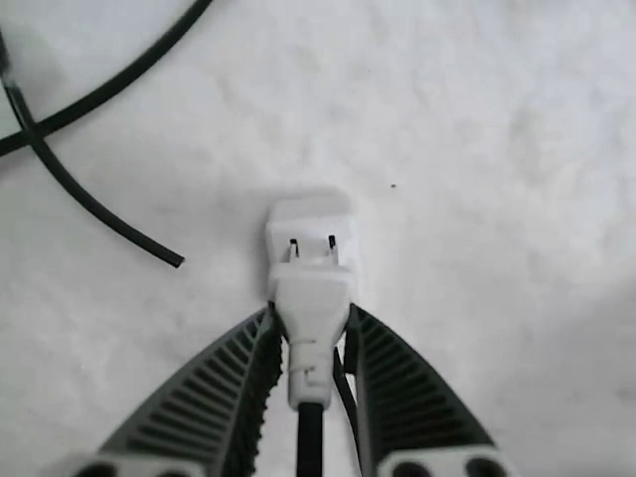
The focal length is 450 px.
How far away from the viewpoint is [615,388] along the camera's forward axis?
0.190 meters

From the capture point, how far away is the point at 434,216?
0.149 m

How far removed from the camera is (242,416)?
0.300 feet

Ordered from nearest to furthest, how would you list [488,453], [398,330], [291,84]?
[488,453] → [291,84] → [398,330]

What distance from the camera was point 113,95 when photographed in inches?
5.00

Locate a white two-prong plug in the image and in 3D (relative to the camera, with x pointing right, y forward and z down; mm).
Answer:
(309, 289), at (0, 117, 14)

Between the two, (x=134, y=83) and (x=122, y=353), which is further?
(x=122, y=353)

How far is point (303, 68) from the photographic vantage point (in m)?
0.122

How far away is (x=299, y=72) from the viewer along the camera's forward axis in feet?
0.403

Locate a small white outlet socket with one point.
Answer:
[309,222]

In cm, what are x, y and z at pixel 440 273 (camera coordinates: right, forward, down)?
(4.6, 16.0, 1.4)

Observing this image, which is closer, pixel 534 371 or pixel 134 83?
pixel 134 83

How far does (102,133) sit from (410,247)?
104mm

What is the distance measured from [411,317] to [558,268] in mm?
54

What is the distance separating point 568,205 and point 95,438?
221 mm

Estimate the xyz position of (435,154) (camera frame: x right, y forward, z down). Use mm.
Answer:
(38, 138, -24)

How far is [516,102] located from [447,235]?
0.151 feet

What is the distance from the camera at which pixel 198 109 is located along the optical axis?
128 millimetres

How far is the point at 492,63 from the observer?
0.407ft
